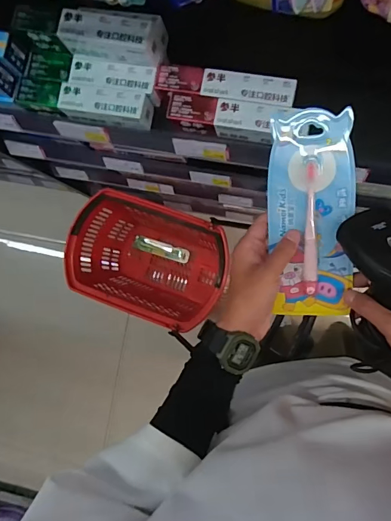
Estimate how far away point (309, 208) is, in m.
0.421
